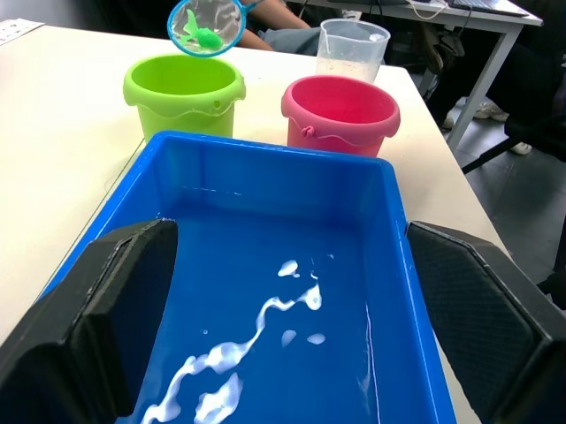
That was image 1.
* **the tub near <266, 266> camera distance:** 0.262 m
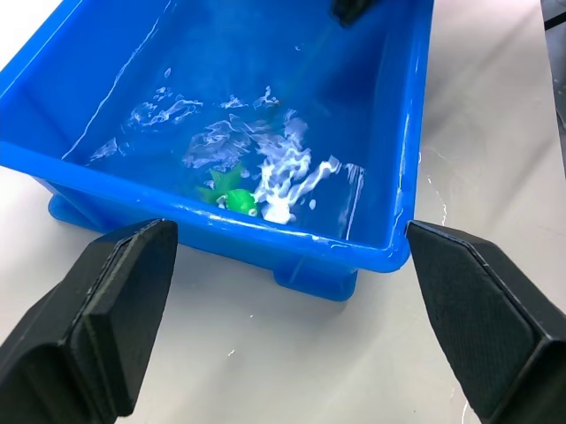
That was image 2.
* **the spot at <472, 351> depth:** 0.069 m
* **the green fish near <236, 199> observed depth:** 0.184 m
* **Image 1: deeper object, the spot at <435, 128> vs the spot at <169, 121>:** the spot at <435, 128>
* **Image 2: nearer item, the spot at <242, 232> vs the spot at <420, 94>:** the spot at <242, 232>
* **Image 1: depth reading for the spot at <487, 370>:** 0.066 m
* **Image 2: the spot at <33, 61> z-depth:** 0.151 m
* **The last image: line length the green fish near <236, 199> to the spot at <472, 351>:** 0.135 m
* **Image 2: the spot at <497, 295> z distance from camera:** 0.063 m
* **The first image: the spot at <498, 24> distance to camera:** 1.002 m
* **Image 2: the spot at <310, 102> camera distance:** 0.220 m
